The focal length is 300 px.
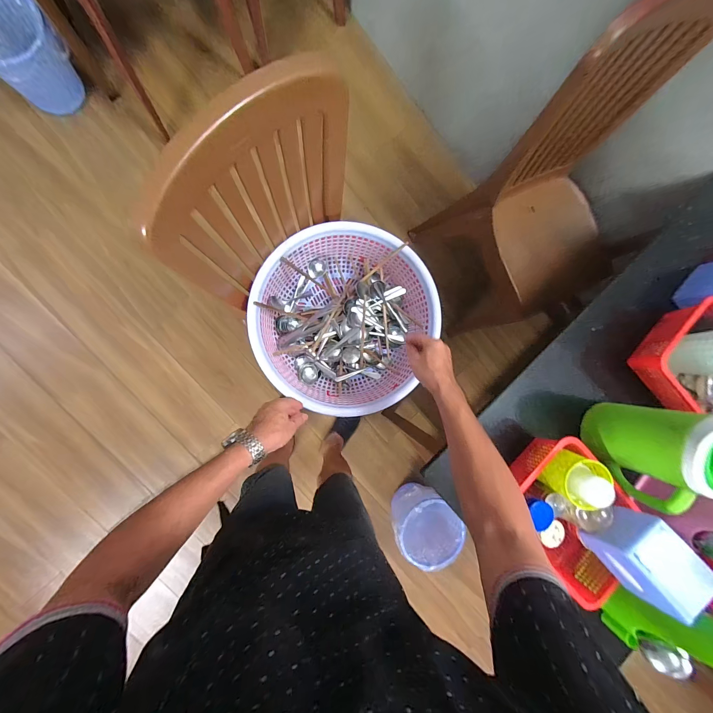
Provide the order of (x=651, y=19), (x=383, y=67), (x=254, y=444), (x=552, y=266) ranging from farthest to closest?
1. (x=383, y=67)
2. (x=552, y=266)
3. (x=651, y=19)
4. (x=254, y=444)

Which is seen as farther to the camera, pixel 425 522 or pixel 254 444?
pixel 425 522

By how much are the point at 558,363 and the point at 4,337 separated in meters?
1.735

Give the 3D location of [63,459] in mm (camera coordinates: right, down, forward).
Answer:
(-1071, 377, 1100)

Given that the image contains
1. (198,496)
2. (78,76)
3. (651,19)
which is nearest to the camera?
(198,496)

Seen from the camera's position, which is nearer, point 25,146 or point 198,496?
point 198,496

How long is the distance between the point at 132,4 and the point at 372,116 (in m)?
0.875

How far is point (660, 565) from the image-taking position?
19.19 inches

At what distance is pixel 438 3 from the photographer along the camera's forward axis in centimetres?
103.3

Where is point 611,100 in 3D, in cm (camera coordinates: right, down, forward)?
(59.4, -59.6, 70.1)

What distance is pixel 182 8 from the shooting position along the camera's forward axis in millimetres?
1081

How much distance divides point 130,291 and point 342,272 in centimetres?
88.7

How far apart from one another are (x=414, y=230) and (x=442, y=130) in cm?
47.7

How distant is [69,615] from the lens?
233mm

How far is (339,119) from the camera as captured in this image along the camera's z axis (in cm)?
49.6

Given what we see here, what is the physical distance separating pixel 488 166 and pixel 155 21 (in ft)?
4.366

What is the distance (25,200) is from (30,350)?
20.96 inches

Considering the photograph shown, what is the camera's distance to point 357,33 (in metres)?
1.203

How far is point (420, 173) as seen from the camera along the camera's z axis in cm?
131.9

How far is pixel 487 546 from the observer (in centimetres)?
37.5

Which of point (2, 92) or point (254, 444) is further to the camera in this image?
point (2, 92)

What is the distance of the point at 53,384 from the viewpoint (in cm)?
107.4

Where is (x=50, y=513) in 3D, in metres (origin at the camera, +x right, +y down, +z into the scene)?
(-1.115, 0.571, 1.099)
